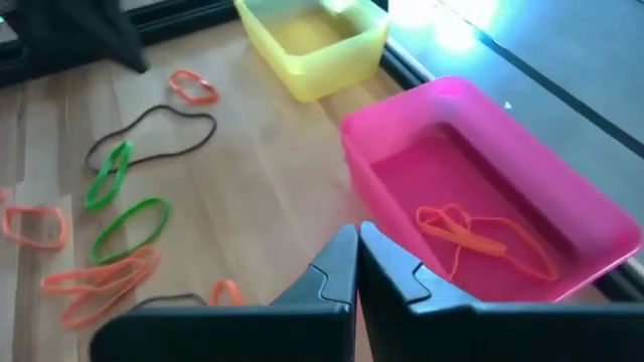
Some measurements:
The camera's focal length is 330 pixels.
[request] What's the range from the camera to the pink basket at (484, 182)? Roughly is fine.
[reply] Along the camera's viewing axis, the pink basket at (484, 182) is 30 cm out.
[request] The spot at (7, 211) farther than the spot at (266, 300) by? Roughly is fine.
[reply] Relative to the camera, the spot at (7, 211) is deeper than the spot at (266, 300) by 5 cm.
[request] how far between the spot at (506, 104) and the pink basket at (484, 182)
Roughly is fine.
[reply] The Euclidean distance from the spot at (506, 104) to the pink basket at (484, 182) measures 147 cm.
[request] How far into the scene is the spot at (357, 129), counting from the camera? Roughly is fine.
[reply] Along the camera's viewing axis, the spot at (357, 129) is 27 cm out.
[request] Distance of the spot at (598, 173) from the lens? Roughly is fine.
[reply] The depth of the spot at (598, 173) is 130 cm.
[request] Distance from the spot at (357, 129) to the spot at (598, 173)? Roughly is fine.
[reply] Measured in 3D, the distance from the spot at (598, 173) to the spot at (357, 129) is 147 cm.
